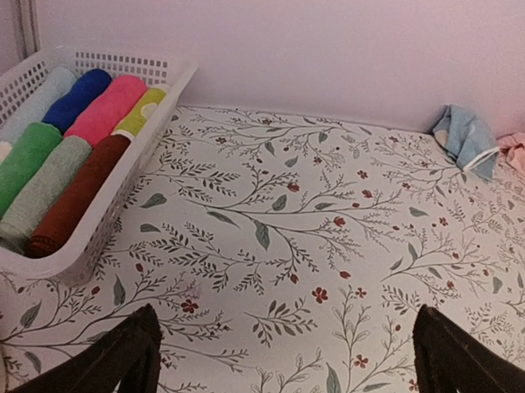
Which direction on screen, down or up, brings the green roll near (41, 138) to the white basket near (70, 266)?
Down.
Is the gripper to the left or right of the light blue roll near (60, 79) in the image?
Right.
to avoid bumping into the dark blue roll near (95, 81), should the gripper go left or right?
Right.
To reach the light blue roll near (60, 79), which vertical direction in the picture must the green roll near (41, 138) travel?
Up.
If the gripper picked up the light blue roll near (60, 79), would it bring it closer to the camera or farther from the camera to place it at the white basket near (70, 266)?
Closer.
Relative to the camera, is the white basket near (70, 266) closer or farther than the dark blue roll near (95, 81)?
Closer.
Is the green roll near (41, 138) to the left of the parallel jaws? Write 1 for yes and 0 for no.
1
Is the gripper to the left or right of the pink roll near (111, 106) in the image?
Right.
